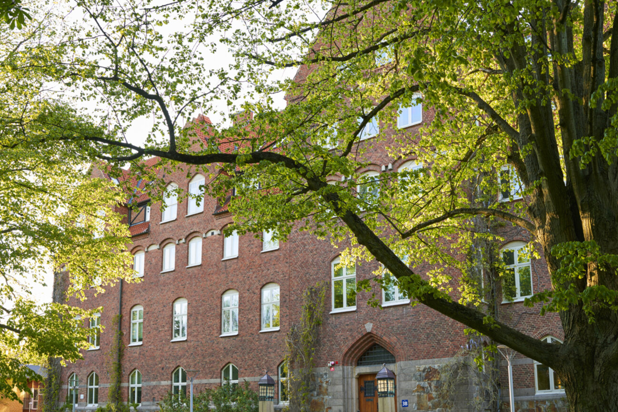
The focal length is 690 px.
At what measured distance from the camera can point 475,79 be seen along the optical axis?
13.3m

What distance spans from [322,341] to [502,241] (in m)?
8.04

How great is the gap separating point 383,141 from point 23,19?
63.6 feet

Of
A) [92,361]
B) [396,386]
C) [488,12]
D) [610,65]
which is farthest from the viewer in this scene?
[92,361]

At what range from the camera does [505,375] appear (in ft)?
69.0

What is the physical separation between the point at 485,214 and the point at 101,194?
14.6 meters

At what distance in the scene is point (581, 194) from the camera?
30.1ft

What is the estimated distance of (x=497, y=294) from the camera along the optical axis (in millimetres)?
21531

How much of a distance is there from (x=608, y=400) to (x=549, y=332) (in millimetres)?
12426

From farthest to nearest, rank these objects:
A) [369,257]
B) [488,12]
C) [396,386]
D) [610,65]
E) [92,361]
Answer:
[92,361]
[396,386]
[369,257]
[610,65]
[488,12]

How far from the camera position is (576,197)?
9.34 metres

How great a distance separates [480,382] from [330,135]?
40.2ft

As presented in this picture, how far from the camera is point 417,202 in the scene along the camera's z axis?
1374cm

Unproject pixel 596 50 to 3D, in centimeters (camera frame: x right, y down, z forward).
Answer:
(380, -205, 897)

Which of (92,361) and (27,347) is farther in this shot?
(92,361)

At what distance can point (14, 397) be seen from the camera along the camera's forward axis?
18.9 metres

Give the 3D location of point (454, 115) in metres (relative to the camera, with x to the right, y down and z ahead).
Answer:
(2.84, -1.76, 13.32)

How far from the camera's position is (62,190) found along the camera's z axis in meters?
20.5

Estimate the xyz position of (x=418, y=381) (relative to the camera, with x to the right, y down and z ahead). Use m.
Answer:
(3.60, 5.78, 22.38)

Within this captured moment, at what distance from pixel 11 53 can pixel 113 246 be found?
7931 millimetres

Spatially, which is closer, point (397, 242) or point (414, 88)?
point (414, 88)

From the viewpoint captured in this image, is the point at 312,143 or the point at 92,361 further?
the point at 92,361

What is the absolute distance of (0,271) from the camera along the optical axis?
2090cm
